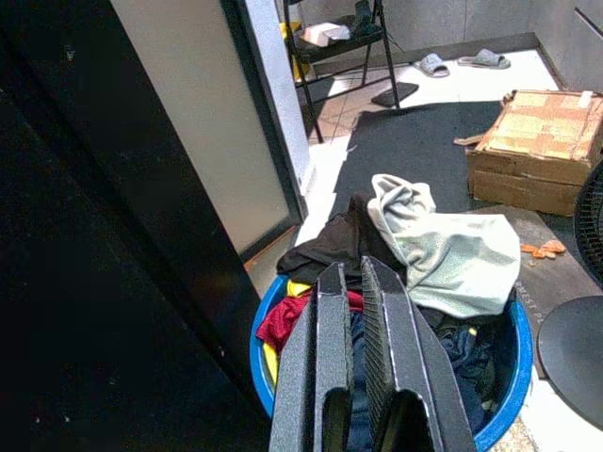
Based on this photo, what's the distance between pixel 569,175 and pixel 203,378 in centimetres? approximately 112 cm
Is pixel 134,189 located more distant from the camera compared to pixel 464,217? no
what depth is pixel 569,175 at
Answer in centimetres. approximately 107 cm
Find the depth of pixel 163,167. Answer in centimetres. approximately 37 cm
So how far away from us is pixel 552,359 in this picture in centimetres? approximately 87 cm
